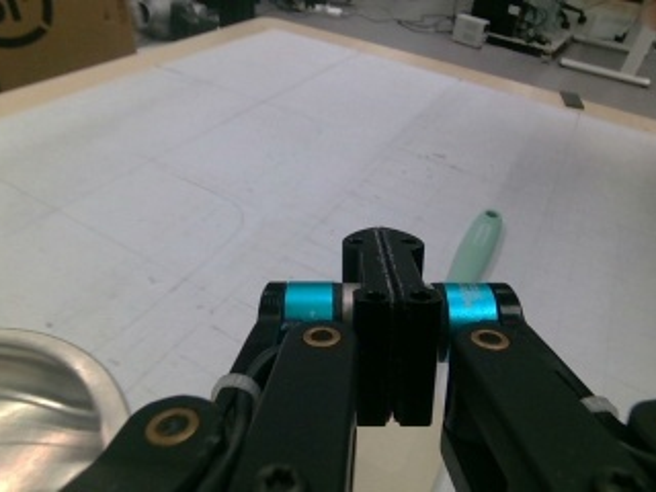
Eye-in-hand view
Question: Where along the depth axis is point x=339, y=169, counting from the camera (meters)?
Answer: 0.330 meters

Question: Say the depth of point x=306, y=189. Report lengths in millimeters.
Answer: 305 millimeters

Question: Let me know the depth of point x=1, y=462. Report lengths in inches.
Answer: 5.9 inches

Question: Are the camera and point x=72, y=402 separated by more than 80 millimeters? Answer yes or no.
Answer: yes

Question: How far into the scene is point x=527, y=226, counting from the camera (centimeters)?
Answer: 29.5 centimeters

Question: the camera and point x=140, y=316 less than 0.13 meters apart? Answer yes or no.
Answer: no

